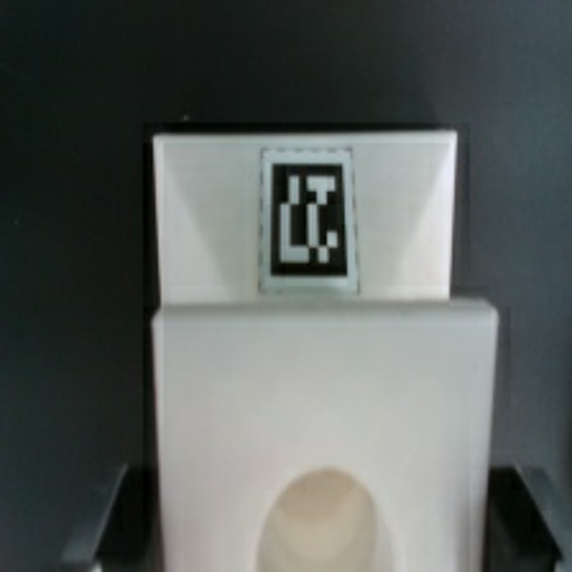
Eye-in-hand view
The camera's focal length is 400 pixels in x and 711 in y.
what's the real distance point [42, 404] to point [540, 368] 166mm
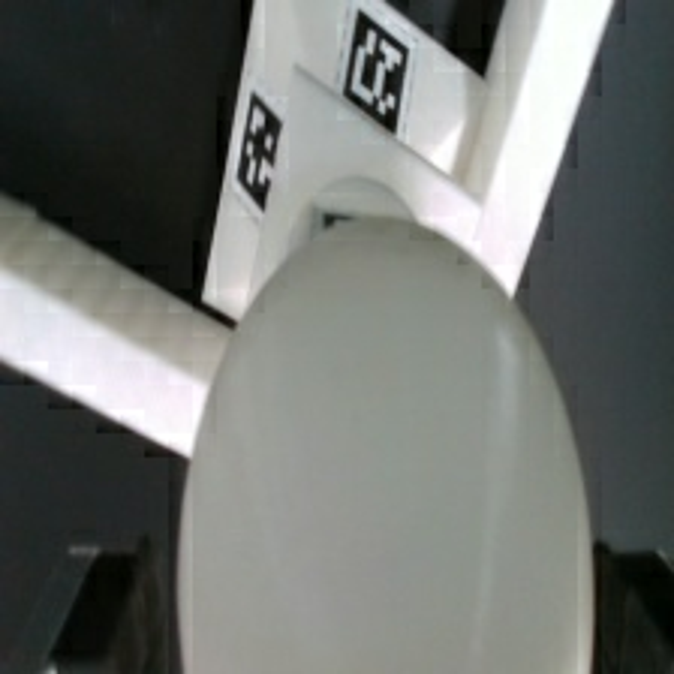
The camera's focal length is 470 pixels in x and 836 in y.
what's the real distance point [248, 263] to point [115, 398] 55mm
